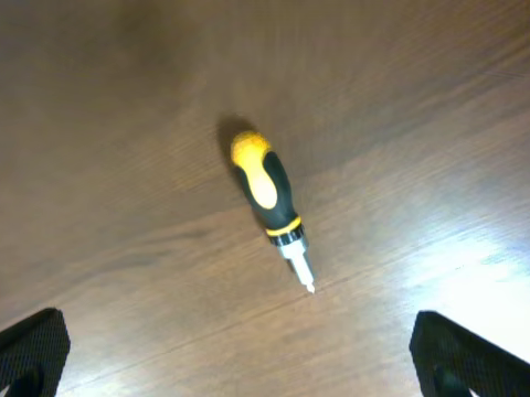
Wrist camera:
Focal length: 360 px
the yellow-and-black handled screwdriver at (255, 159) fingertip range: 139mm.
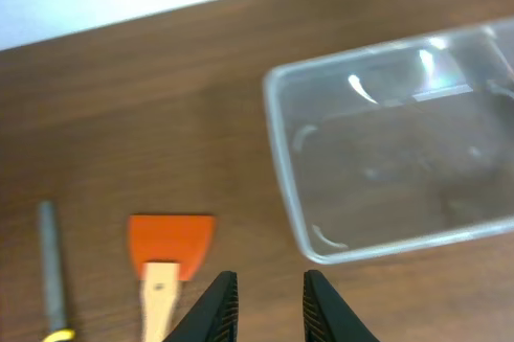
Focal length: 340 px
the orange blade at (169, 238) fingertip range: 303mm.
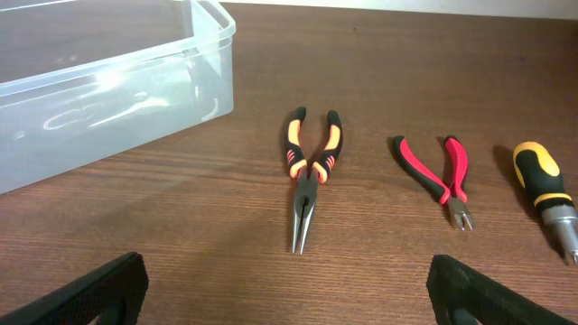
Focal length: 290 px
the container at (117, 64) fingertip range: 211mm.
